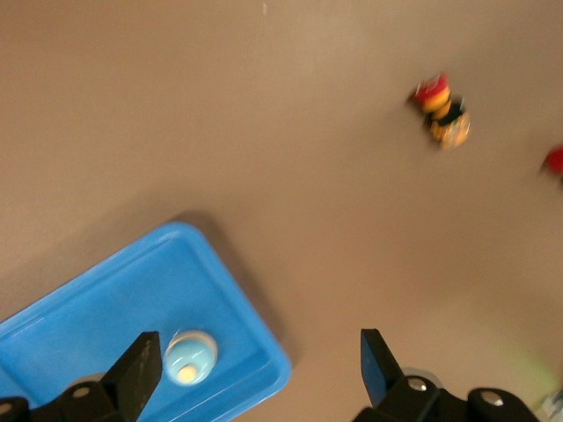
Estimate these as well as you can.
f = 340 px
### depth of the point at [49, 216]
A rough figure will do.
It's about 39 cm away.

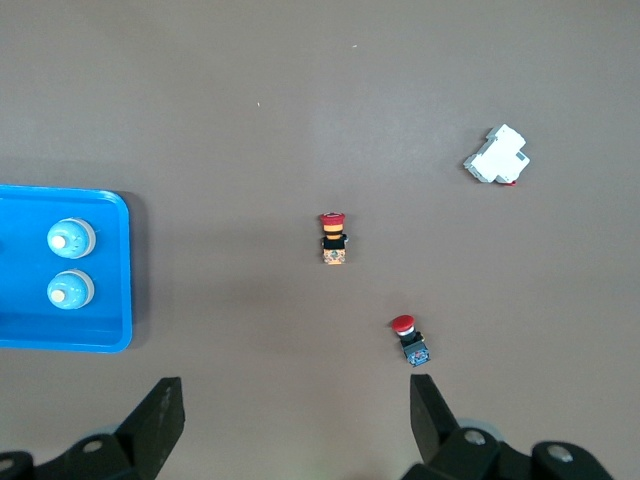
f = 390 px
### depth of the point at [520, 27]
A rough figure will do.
It's about 57 cm away.

